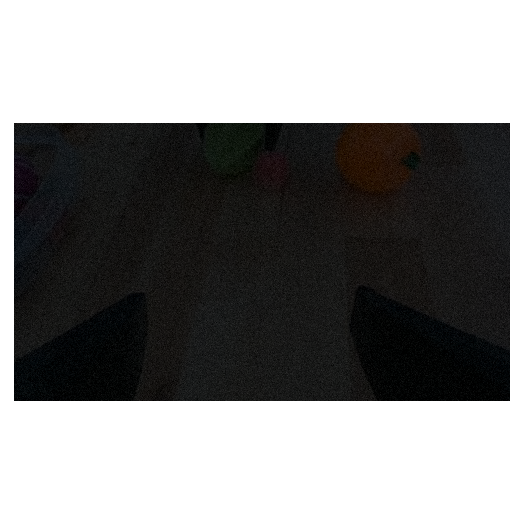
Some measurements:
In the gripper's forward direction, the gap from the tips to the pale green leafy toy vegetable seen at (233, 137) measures twenty-two centimetres.
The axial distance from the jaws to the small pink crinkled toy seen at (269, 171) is twenty centimetres.
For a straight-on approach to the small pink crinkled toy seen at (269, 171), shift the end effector three centimetres right and zero centimetres up.
